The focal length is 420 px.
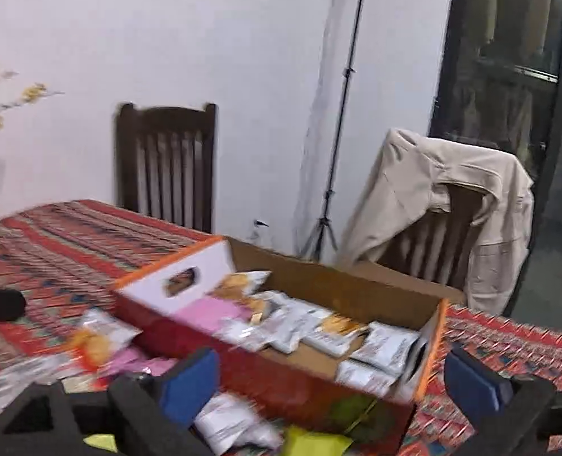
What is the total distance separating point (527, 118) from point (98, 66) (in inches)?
71.06

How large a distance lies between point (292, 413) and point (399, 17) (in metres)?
1.79

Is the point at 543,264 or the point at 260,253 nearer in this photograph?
the point at 260,253

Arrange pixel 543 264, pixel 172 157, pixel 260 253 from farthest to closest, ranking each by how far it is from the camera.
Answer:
1. pixel 543 264
2. pixel 172 157
3. pixel 260 253

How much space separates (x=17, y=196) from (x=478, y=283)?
1240 millimetres

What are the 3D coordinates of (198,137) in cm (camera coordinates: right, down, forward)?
(-25.5, -27.6, 125.1)

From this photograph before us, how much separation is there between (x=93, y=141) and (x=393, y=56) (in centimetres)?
134.0

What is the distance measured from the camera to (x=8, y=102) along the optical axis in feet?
2.26

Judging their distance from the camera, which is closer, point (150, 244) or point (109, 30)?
point (150, 244)

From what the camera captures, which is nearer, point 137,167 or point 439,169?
point 137,167

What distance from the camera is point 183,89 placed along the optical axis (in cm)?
114.9

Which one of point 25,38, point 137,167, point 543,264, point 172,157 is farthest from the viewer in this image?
point 543,264

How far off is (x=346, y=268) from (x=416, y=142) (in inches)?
17.46

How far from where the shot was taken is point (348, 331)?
1.596 ft

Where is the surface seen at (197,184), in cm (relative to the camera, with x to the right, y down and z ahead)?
(-26.1, -13.5, 128.9)

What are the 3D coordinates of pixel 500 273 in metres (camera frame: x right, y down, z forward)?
(0.642, 0.129, 1.111)

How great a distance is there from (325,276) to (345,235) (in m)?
0.85

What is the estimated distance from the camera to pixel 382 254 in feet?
4.28

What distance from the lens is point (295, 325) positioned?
47.1cm

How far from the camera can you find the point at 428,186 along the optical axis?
119.0 cm

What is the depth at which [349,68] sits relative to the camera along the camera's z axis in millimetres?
1706

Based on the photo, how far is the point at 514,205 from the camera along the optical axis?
3.504 feet

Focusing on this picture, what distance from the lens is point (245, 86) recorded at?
140.5 centimetres
